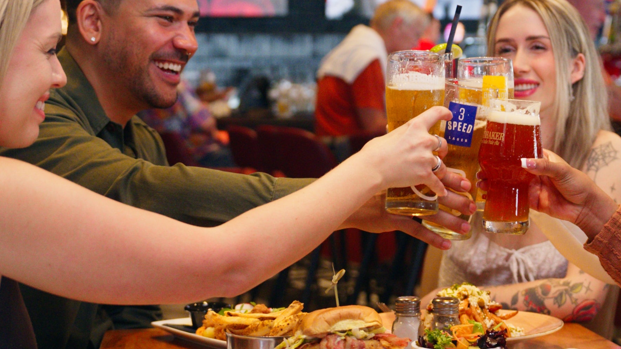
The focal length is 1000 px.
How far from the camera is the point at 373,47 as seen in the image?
5.86 m

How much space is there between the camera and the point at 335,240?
3.56 m

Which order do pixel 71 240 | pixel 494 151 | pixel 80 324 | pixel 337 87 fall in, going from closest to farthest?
pixel 71 240 < pixel 494 151 < pixel 80 324 < pixel 337 87

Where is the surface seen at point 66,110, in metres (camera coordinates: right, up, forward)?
(-0.52, 0.14, 2.20)

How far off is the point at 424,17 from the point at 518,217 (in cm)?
464

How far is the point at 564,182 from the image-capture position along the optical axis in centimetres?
165

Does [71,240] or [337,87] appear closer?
[71,240]

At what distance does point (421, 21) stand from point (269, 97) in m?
2.39

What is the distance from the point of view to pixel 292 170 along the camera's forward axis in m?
4.39

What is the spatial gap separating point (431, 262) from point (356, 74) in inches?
121

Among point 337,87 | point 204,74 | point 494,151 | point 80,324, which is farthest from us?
point 204,74

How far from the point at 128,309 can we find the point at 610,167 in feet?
4.17

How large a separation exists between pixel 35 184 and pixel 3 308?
21 centimetres

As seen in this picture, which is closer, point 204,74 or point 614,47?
point 614,47

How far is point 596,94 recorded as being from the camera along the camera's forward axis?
8.97 feet

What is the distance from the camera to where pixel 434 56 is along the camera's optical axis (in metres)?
1.56

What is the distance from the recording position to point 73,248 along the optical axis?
4.10 ft

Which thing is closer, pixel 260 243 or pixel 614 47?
pixel 260 243

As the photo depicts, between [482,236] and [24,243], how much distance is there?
158 centimetres

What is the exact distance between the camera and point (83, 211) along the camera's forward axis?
124cm

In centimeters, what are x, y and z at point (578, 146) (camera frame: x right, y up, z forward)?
(73, 8, 270)

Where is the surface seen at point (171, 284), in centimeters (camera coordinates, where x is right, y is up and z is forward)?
(-17, -14, 129)

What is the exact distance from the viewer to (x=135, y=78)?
2.45m
